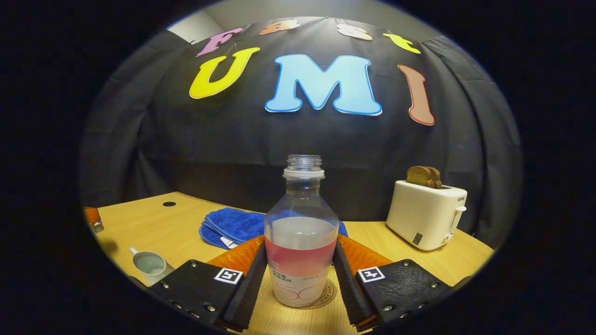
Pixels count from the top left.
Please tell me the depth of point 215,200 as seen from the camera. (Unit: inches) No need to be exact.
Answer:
Close to 19 in.
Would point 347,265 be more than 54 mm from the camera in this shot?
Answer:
Yes.
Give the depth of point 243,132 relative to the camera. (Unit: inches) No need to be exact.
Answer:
That's 17 in.
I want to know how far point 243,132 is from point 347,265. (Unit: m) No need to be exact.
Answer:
About 0.46 m, straight-line.
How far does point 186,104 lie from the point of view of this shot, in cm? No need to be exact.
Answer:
44 cm, roughly.
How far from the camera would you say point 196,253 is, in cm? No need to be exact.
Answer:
Approximately 19 cm.
